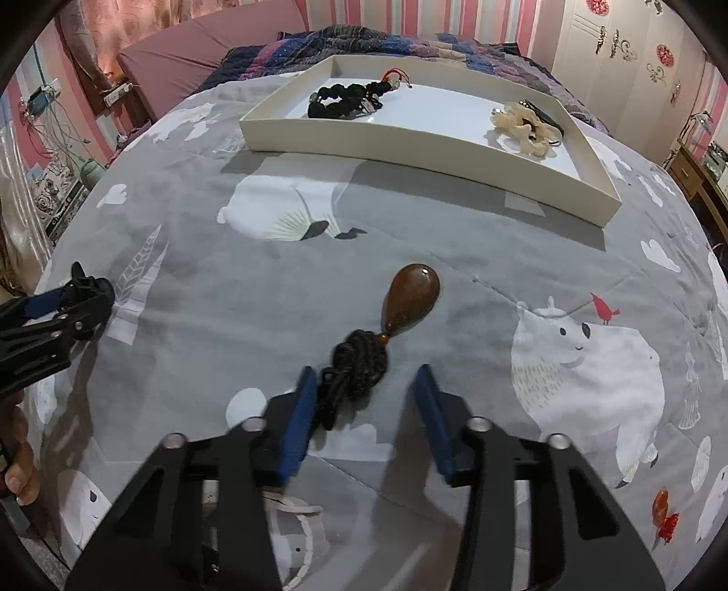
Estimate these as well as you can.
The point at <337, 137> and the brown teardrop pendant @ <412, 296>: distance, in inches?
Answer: 5.5 in.
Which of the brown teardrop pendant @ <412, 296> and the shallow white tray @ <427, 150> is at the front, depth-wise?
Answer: The brown teardrop pendant.
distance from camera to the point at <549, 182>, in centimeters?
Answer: 16.4 cm.
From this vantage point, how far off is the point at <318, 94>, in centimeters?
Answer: 23.6 cm.
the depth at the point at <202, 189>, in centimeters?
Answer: 19.8 cm.
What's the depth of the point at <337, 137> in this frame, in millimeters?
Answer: 189 mm.
